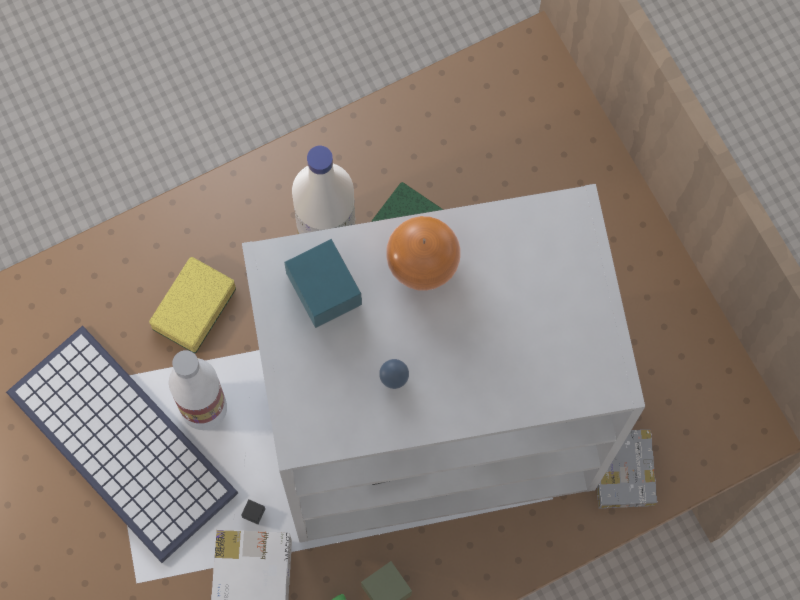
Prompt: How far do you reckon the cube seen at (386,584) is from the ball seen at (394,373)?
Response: 1.6 ft

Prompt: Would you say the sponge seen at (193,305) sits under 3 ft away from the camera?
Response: no

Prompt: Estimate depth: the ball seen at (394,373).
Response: 6.1 ft

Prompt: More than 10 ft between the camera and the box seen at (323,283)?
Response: no

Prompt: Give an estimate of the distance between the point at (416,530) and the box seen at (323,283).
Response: 1.8 ft

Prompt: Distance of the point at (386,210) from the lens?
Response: 7.9 ft

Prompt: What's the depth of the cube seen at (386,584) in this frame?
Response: 7.4 ft

